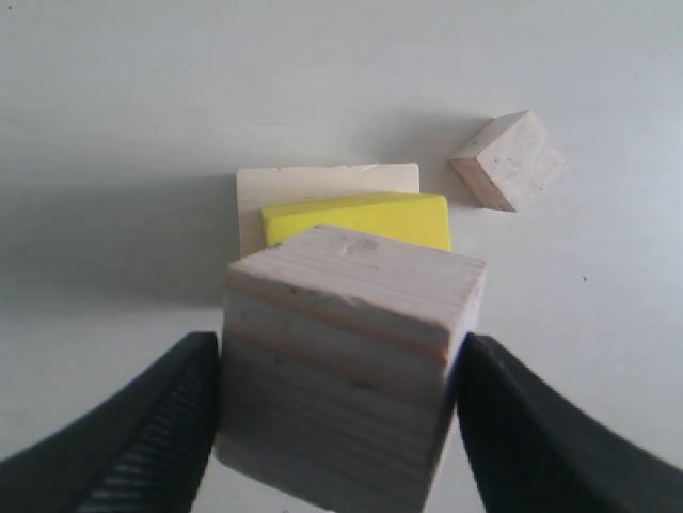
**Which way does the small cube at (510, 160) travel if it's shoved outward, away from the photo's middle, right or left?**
right

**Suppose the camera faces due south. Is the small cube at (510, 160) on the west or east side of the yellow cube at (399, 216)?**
west

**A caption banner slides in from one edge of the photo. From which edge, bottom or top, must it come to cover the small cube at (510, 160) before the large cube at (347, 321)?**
top

